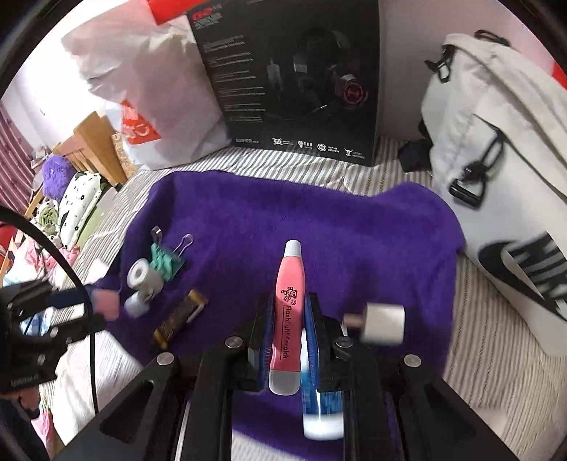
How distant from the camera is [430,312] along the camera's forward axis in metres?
0.136

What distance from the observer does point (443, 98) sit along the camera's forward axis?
144mm

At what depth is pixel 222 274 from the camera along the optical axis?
0.676ft

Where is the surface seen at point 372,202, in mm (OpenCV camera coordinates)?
(77, -25, 183)

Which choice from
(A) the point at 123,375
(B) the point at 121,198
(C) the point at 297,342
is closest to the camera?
(C) the point at 297,342

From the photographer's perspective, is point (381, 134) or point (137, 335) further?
point (381, 134)

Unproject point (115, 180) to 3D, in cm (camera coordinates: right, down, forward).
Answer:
(-66.0, -20.8, 67.7)

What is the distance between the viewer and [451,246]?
141mm

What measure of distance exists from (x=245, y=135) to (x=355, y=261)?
9.31 inches

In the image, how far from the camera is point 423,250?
0.536 feet

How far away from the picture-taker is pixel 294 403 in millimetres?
131

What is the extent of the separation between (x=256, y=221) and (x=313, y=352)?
17.1 centimetres

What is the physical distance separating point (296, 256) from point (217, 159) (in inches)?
10.22

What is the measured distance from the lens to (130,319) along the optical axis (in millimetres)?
192

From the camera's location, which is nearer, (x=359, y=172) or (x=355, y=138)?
(x=355, y=138)

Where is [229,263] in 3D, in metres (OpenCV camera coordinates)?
(-0.053, 0.031, 0.211)

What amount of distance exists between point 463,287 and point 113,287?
1.208 feet

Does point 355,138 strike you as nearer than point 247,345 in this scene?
No

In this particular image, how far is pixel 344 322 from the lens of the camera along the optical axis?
0.144m

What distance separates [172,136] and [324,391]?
1.086ft

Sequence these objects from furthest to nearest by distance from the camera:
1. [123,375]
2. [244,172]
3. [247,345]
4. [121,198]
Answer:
[121,198] → [244,172] → [123,375] → [247,345]

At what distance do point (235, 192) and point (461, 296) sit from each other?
0.254m

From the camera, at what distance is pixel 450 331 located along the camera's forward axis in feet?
0.363
